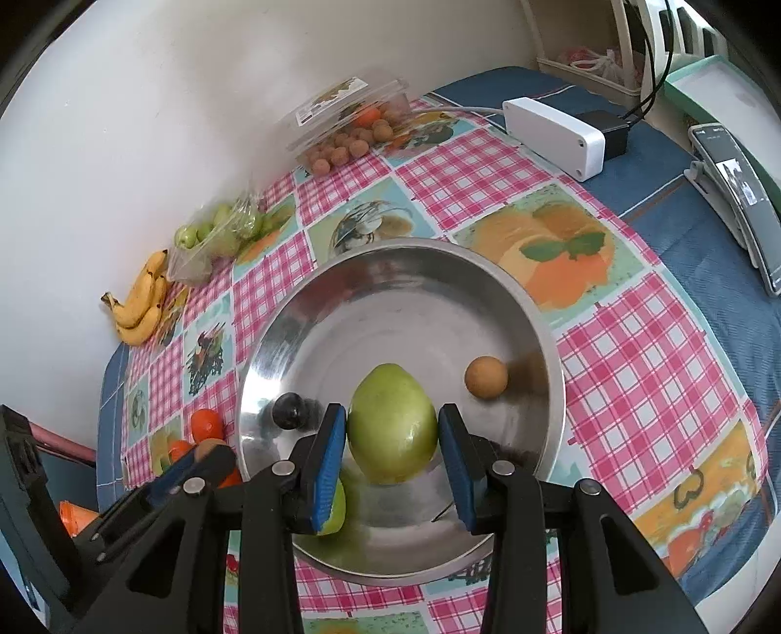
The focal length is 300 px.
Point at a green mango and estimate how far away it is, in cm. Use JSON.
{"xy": [391, 419], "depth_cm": 11.0}
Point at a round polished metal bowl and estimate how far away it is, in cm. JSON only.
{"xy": [427, 307], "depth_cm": 21.6}
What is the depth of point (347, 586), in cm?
15.4
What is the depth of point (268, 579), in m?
0.039
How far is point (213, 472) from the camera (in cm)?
12.9
